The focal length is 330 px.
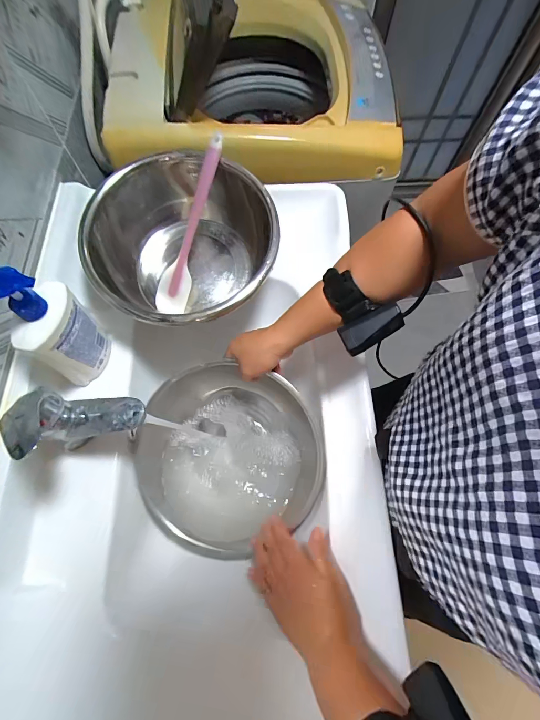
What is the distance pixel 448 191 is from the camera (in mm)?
304

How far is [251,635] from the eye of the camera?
42.0 cm

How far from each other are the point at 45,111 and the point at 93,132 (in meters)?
0.12

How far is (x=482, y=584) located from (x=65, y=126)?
0.81 meters

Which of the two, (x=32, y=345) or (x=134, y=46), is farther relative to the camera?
(x=134, y=46)

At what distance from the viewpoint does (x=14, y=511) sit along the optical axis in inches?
15.83

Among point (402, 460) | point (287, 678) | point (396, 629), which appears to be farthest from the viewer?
point (287, 678)

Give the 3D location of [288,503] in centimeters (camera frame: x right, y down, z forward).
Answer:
(2.7, 21.1, 48.5)

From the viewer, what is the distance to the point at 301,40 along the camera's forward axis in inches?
30.33

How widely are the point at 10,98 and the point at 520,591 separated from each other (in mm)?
727

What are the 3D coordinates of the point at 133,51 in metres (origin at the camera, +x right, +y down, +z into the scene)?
(-0.264, -0.594, 0.636)

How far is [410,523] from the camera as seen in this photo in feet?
0.89

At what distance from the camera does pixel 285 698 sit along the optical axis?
37.7 cm

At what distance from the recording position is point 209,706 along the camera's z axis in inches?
14.41

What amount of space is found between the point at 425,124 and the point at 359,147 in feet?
3.35

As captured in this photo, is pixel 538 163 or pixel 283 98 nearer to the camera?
pixel 538 163

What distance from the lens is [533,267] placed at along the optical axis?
0.630 feet

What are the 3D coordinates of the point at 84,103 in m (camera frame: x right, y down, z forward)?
(-0.335, -0.464, 0.598)

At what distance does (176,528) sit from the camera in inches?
18.76

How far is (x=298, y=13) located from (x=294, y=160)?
1.479ft

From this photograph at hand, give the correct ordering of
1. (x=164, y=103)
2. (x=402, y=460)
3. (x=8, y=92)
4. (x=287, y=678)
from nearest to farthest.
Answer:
(x=402, y=460), (x=287, y=678), (x=8, y=92), (x=164, y=103)

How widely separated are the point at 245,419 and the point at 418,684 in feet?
1.15

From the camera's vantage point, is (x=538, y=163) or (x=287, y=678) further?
(x=287, y=678)
